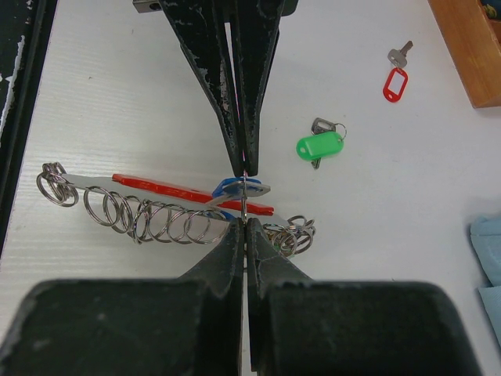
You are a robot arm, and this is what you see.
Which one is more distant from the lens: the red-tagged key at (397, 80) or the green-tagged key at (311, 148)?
the red-tagged key
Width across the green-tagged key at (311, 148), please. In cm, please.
2.1 cm
